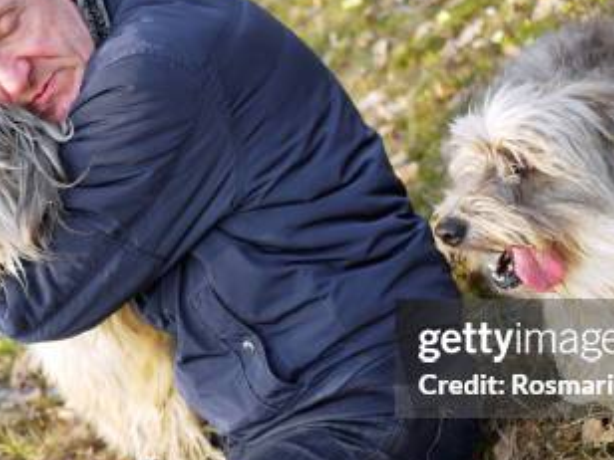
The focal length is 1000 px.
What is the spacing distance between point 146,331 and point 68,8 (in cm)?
119

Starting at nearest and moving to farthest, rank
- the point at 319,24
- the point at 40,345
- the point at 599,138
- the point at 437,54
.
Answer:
the point at 599,138, the point at 40,345, the point at 437,54, the point at 319,24

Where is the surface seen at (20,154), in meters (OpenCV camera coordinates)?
(-0.91, -0.24, 3.16)

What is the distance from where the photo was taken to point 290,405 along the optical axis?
10.4 ft

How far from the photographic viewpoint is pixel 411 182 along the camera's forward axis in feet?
17.0

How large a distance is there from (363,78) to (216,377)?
3552mm

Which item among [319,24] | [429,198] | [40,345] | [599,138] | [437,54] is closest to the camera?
[599,138]

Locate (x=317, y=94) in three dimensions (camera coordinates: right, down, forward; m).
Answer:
(0.04, -0.47, 3.44)

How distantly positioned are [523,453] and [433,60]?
10.3 ft

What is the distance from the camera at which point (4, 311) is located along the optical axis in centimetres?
329

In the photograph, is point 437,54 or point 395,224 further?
point 437,54

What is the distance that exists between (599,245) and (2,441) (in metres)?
3.31

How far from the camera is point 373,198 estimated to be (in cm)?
339

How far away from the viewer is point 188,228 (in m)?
3.14

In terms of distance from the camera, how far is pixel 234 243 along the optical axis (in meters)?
3.18

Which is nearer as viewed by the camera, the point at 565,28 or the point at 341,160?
the point at 341,160

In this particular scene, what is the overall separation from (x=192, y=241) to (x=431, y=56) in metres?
3.32

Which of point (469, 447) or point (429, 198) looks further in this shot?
point (429, 198)

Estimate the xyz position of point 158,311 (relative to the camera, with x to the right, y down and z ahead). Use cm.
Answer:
(-51, 28, 341)

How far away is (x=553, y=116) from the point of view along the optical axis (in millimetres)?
3015

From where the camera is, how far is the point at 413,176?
5.21 m

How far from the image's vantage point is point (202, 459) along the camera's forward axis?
3.85m

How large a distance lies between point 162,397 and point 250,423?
0.64 m
